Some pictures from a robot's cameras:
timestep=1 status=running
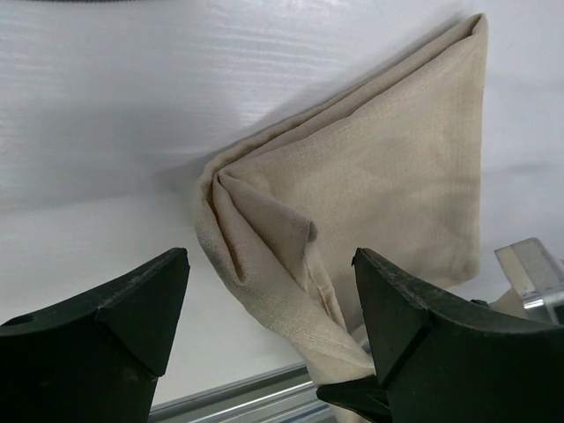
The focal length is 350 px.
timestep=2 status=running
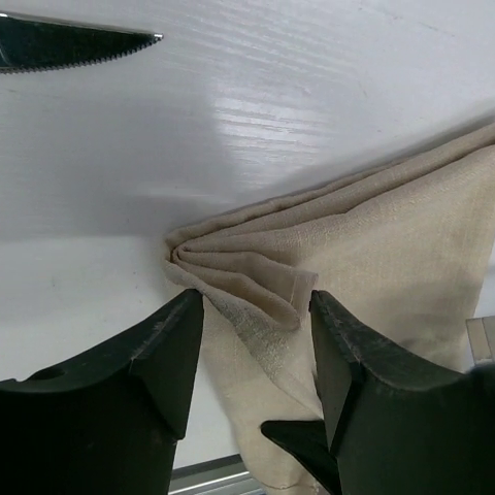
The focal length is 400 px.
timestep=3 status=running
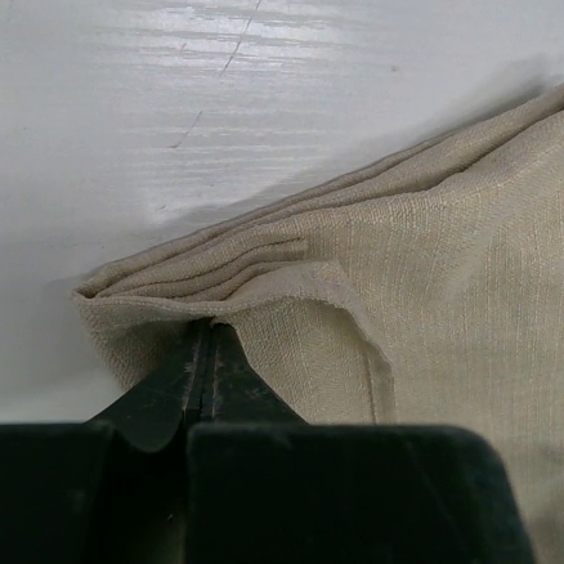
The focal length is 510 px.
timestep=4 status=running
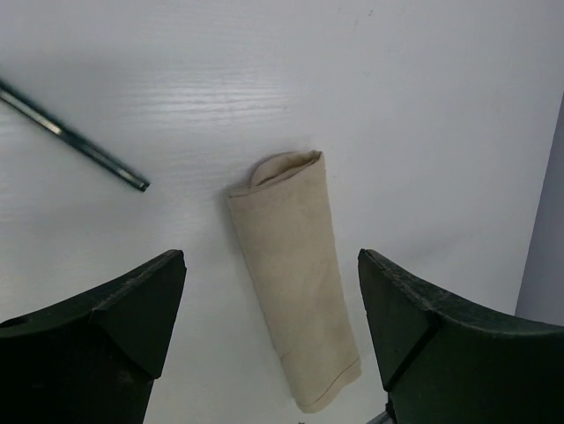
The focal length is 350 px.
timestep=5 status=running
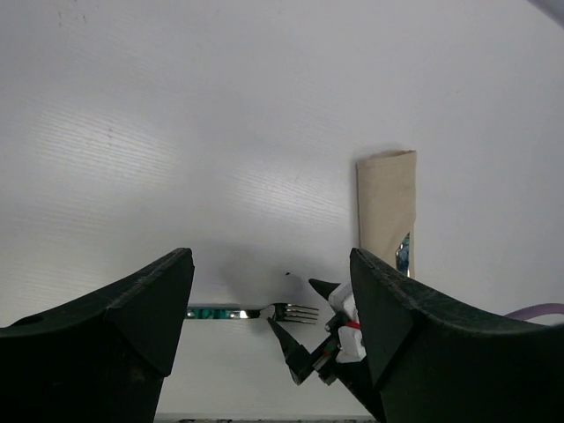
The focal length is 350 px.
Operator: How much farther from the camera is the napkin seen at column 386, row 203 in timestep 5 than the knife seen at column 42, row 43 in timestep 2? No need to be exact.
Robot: 346 mm
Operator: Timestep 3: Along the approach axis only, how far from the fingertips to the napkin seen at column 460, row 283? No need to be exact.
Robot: Around 27 mm
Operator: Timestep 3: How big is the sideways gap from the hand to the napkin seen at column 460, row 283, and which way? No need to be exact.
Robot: Right by 86 mm
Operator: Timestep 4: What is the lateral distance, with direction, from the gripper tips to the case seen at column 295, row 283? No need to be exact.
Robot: Right by 16 mm
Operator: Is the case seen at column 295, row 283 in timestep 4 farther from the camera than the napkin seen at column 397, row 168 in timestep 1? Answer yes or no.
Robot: Yes
